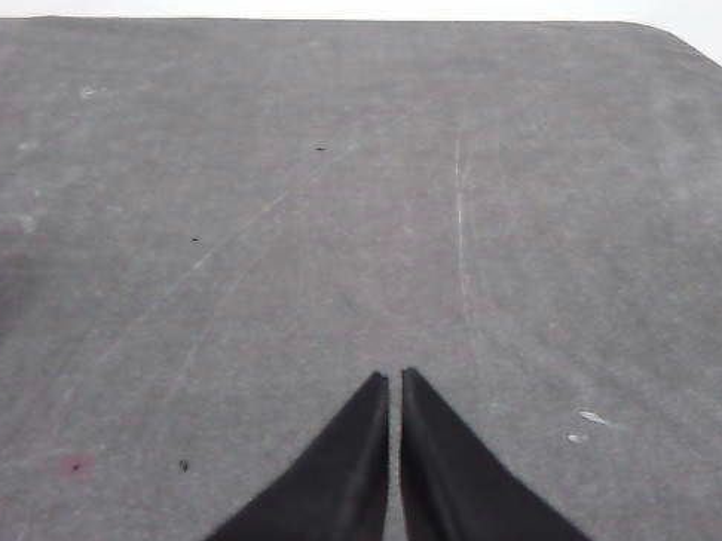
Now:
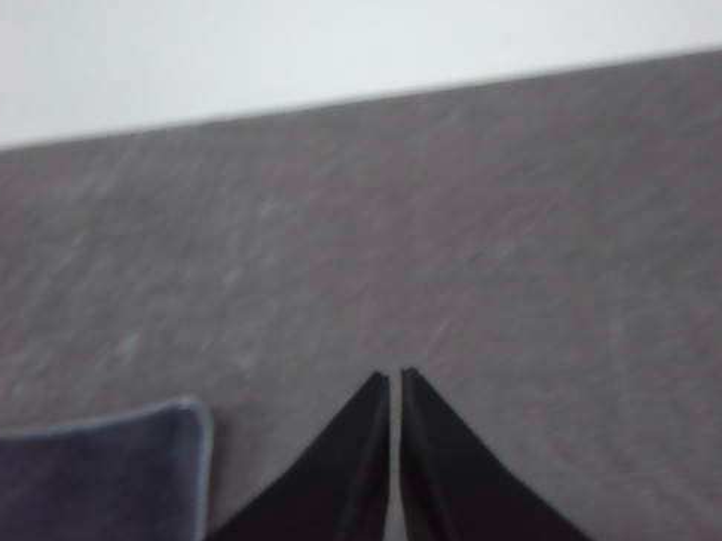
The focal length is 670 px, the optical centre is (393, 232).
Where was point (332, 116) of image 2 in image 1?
[180, 30]
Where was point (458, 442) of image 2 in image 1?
on the gripper
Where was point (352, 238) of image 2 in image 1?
[184, 123]
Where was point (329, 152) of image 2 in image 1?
[171, 55]
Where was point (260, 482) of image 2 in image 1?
[19, 327]
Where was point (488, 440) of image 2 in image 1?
[309, 295]
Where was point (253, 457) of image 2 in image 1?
[15, 304]
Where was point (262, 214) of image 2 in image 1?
[79, 97]
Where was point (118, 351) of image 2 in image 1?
out of view
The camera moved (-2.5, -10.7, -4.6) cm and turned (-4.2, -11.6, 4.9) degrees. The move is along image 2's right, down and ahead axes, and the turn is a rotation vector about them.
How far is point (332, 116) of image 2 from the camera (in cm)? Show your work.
Match in image 1: (180, 30)
Lens distortion: small
Corrected for the turn = (180, 30) rotated by (4.2, 11.6, -4.9) degrees = (301, -1)
Shift in y = -1 − 116 = -117 px
Pixels from centre = -1 − 232 = -233 px
Depth = (focal length × move down − pixels from centre × move ahead) ÷ shift = (670 × (-10.7) − (-233) × (-4.6)) ÷ (-117) = (-7169 − 1071.8) ÷ (-117) = -8240.8 ÷ (-117) = 70.4 cm
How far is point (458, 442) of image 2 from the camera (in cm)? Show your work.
Match in image 1: it moves with the camera, so can't triangulate
Depth by eye ≈ 9.6 cm
